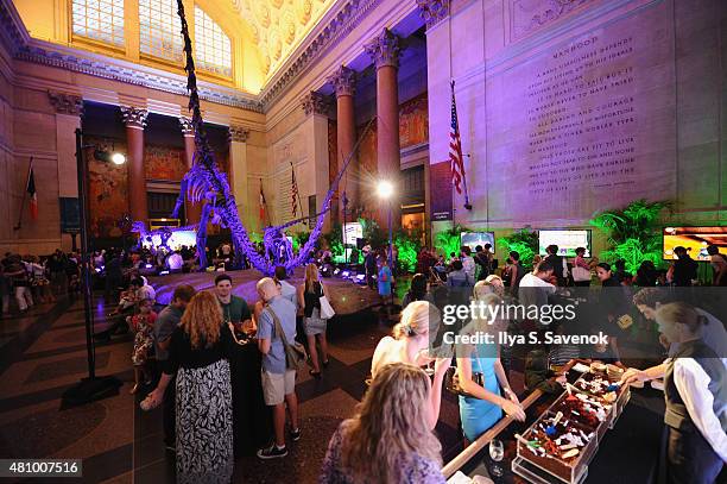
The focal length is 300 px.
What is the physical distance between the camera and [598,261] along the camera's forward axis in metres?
6.85

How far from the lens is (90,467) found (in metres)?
2.71

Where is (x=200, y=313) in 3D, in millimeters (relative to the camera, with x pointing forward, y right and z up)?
(2248, -1233, -538)

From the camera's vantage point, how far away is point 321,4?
1616cm

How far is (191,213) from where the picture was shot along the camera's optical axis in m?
21.0

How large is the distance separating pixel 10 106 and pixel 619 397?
2479cm

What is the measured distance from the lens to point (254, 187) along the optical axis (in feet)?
78.0

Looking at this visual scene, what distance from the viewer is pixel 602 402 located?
7.75 ft

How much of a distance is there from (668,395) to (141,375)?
560 centimetres

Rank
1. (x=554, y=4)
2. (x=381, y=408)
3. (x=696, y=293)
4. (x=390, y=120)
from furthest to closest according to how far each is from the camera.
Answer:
(x=390, y=120) → (x=554, y=4) → (x=696, y=293) → (x=381, y=408)

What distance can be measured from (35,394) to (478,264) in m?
8.45

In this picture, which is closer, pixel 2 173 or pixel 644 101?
pixel 644 101

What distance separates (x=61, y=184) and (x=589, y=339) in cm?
2336

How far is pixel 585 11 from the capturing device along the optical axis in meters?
7.58

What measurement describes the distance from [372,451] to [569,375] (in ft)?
9.11

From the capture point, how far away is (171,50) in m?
21.1

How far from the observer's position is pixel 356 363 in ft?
15.3

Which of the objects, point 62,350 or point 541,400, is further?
point 62,350

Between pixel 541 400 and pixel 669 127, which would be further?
pixel 669 127

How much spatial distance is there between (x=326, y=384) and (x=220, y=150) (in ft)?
85.2

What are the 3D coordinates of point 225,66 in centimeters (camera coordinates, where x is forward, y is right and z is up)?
(2325, -1080, 1372)

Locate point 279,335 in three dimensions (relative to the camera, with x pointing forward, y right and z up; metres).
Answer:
(2.77, -0.78, -0.87)

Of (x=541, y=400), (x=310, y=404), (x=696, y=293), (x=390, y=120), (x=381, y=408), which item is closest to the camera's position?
(x=381, y=408)
